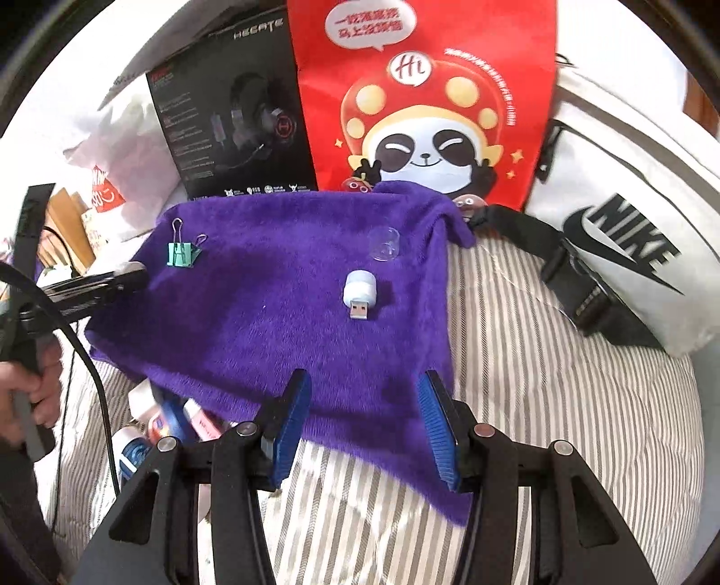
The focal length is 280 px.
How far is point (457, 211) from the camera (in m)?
0.217
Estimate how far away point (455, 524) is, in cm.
11.6
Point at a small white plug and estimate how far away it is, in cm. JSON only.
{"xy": [361, 289], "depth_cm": 19.1}
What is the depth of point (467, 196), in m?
0.251
